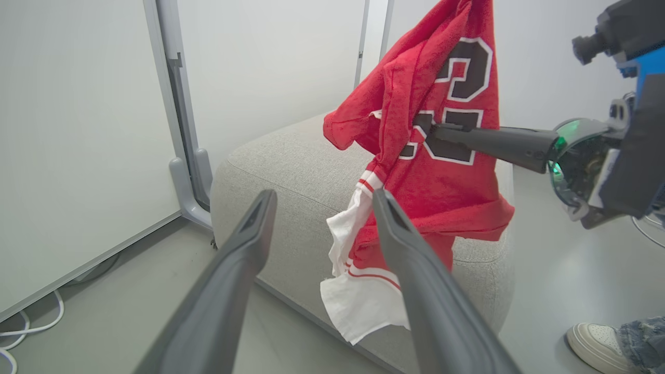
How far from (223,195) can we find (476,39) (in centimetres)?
46.3

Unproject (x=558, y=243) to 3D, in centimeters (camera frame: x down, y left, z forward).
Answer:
(22.3, -78.4, 85.5)

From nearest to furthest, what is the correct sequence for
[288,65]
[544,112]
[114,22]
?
[114,22], [288,65], [544,112]

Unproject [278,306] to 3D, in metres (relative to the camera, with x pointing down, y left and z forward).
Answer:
(0.301, 0.129, 0.595)

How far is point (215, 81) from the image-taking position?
28.14 inches

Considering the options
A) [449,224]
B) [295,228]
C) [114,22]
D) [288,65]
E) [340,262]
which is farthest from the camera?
[288,65]

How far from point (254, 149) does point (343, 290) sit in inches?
13.51

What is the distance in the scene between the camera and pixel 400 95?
0.590ft

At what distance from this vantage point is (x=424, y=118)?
191 mm

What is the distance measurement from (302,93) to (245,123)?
0.333m

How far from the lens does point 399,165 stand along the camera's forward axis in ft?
0.677

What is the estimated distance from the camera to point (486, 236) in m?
0.200

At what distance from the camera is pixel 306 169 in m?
0.443

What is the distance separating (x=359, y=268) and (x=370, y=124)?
5.61 inches

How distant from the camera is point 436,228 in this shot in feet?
0.679

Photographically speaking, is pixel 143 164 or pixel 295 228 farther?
pixel 143 164

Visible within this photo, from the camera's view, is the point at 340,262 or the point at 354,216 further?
the point at 340,262

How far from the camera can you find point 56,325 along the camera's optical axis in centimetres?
49.6

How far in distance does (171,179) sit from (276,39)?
0.571 m

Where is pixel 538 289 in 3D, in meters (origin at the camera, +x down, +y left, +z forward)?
(0.305, -0.566, 0.678)

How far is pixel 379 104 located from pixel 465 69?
0.065 metres

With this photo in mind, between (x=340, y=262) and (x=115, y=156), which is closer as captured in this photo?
(x=340, y=262)

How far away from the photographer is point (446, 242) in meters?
0.222
